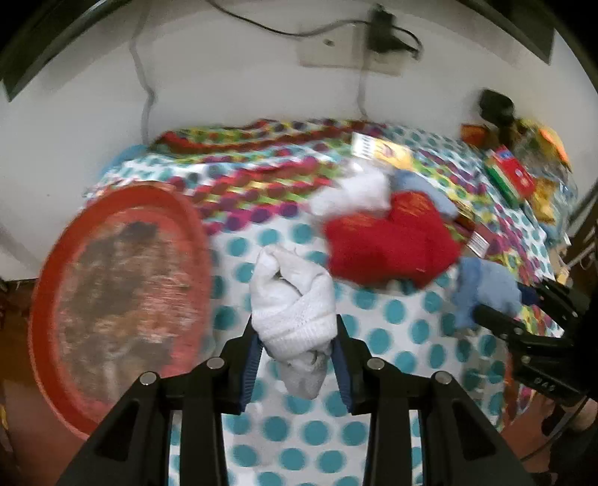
Checking: how far is point [164, 241] from my camera right now (millimeters)?
Answer: 245 mm
Compute the norm of the vector from point [183, 79] to point [262, 111]. Give it in millimeters.
Answer: 154 mm
hey which is further back, point [447, 214] or point [162, 195]
Answer: Point [162, 195]
How much depth separates point [183, 79] from point [429, 136] (millimeters)?
Answer: 103 mm
Of point [133, 257] and point [262, 111], is the latter farther from the camera? Answer yes or no.
Answer: Yes
Roughly how far is point [429, 136] from point [447, 214] in the actual scene (millimeters)?
Answer: 266 mm
